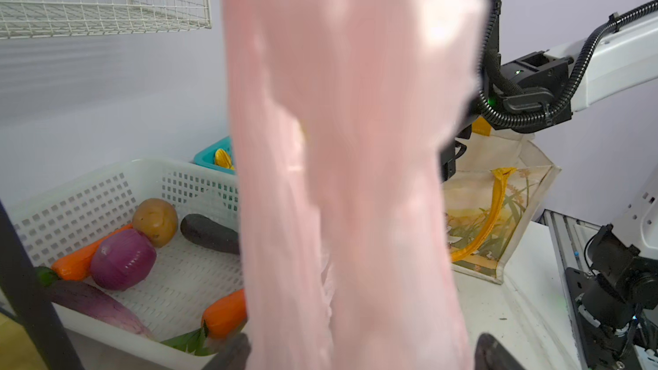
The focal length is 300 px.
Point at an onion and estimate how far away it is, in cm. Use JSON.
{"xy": [125, 257], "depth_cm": 37.9}
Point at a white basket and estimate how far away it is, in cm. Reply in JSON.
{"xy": [63, 220], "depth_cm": 40.0}
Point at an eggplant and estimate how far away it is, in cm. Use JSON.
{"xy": [202, 231], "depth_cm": 46.5}
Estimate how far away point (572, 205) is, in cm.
73.4
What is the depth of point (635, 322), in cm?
45.2
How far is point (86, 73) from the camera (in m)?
0.414
